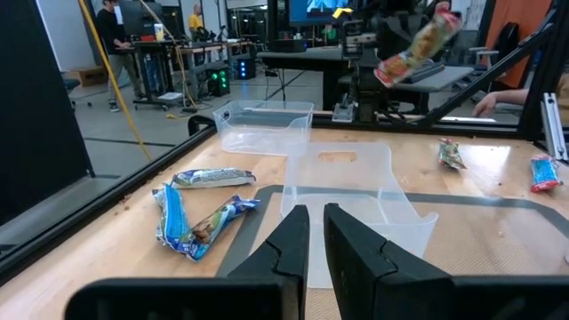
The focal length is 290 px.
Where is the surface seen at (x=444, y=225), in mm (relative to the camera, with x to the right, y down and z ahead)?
(206, 81, 372)

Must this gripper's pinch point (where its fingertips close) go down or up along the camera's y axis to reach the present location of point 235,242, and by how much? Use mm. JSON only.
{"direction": "down", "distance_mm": 77}

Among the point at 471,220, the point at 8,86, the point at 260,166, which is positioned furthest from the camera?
the point at 8,86

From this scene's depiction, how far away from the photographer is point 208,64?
448.5 cm

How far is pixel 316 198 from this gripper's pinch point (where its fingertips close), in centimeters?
33.0

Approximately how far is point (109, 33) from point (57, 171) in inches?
84.78

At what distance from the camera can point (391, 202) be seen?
379 millimetres

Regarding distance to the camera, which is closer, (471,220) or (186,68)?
(471,220)

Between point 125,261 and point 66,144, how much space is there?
7.870 ft

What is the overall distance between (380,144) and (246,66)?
5100 mm

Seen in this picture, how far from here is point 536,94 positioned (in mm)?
625

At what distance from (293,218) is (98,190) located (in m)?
2.544

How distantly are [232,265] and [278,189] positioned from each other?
0.172m

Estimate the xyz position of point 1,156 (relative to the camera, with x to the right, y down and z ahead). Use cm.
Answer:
(-176.8, -3.8, 176.5)

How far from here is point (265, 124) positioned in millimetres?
766

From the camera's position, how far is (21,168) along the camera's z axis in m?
1.882

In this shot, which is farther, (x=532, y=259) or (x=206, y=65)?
(x=206, y=65)

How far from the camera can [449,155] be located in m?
0.543

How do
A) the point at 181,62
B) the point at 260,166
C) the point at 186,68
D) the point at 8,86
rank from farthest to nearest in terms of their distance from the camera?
the point at 186,68, the point at 181,62, the point at 8,86, the point at 260,166

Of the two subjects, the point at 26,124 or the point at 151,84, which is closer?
the point at 26,124

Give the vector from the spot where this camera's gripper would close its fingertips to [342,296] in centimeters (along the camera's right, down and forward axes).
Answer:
(0.6, 1.9, -2.7)

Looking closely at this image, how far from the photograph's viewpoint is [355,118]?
73.8 centimetres

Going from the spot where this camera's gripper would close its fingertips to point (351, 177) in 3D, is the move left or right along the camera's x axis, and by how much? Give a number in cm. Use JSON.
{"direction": "right", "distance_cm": 9.1}

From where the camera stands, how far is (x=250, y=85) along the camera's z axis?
4.948 metres

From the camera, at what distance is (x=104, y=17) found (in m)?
3.398

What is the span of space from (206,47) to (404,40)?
13.980ft

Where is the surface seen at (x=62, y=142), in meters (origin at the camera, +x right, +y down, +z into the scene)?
(-1.692, -0.153, 2.147)
